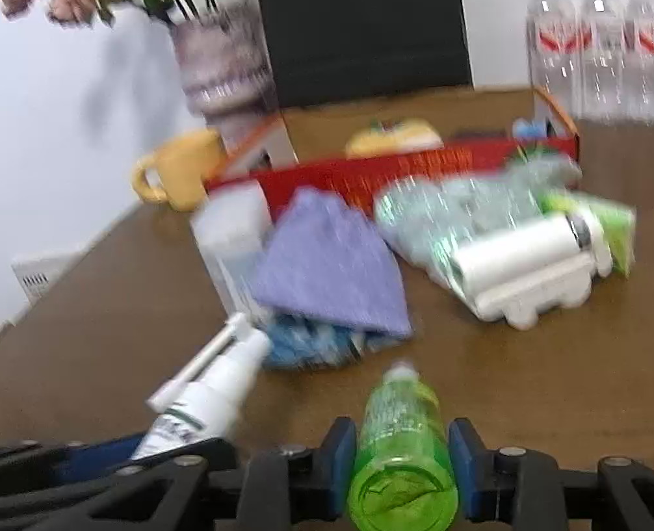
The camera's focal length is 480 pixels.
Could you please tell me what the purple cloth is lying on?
The purple cloth is lying on top of a blue patterned item.
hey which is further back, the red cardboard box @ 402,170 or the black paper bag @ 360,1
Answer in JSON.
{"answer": "black paper bag"}
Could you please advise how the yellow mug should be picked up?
By its handle, keeping it upright.
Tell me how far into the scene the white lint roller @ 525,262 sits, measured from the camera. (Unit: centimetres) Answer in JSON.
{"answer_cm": 25.0}
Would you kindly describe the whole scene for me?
A brown tabletop holds a cluttered mix of household items, with a shallow open box, a mug and a vase of flowers towards the back. Fabric, plastic packaging and small bottles are spread in front of them. Dark gripper parts show along the bottom edge, and a pale wall is visible behind the table.
